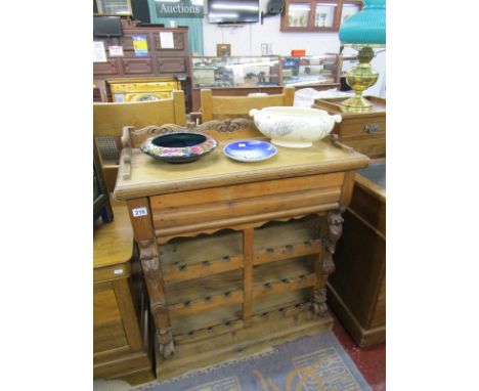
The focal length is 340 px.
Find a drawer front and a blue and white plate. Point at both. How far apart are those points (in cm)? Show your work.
Drawer front: at (243, 204), depth: about 111.1 cm
Blue and white plate: at (250, 150), depth: about 115.4 cm
Offset across the image: about 18.0 cm
Depth offset = 115.4 - 111.1 = 4.3 cm
Distance = sqrt(offset across the image^2 + depth offset^2) = sqrt(18.0^2 + 4.3^2) = 18.5 cm
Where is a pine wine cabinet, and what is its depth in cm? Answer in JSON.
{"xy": [235, 244], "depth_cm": 136.1}
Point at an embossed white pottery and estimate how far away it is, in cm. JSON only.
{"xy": [294, 125], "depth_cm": 114.8}
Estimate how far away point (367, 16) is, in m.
1.358
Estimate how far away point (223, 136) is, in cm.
133.7
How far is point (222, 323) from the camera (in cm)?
143.1
